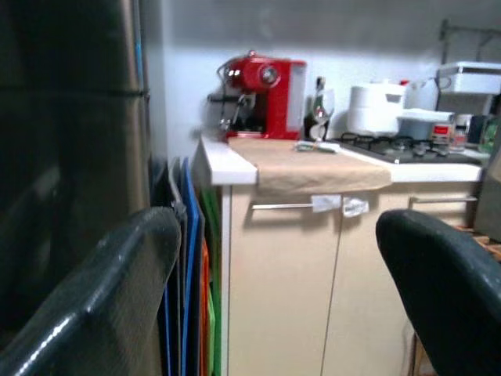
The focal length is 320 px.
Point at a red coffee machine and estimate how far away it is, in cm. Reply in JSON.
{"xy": [268, 84], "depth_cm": 96.8}
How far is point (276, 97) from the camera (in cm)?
98.5
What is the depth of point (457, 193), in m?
0.842
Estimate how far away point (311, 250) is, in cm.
76.8
